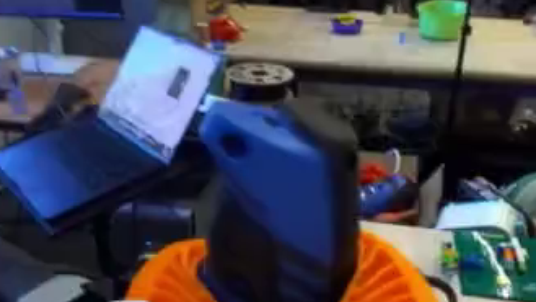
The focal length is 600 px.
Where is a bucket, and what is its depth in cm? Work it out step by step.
Pixel: (442, 12)
Opposite edges: (419, 20), (463, 20)
Apparent size = 463 − 419 = 44 px
Actual size ≈ 16.9 cm
Distance = focal length × actual size / apparent size = 600 × 16.9 / 44 = 230.5 cm
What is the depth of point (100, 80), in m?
1.854
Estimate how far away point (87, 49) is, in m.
2.329
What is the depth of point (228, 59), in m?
2.173
